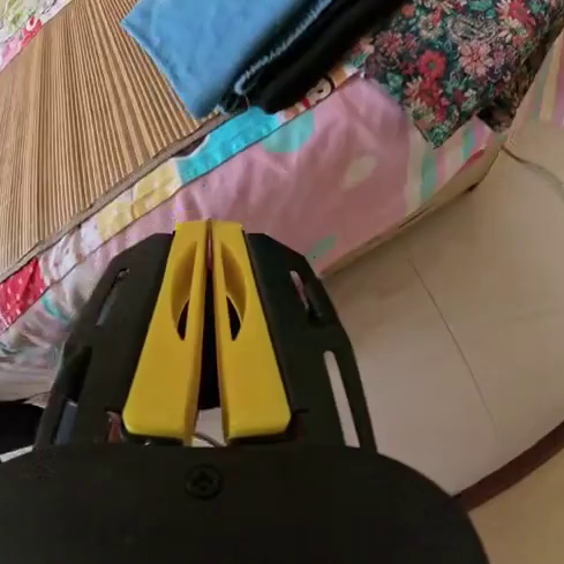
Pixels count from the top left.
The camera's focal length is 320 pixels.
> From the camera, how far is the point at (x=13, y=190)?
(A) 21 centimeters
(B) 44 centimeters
B
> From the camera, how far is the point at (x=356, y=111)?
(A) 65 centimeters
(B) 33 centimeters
B
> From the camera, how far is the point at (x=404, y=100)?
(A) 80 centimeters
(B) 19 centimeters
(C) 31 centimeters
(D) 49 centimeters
C
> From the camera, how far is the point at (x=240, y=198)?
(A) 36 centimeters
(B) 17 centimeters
A
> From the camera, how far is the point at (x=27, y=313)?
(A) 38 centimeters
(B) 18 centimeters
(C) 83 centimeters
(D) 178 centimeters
A
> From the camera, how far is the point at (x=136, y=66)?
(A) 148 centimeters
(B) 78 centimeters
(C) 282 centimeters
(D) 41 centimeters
D
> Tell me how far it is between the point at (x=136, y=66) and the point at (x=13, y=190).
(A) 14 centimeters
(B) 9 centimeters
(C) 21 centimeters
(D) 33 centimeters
D
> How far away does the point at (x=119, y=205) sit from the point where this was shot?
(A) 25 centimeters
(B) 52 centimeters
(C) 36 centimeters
C
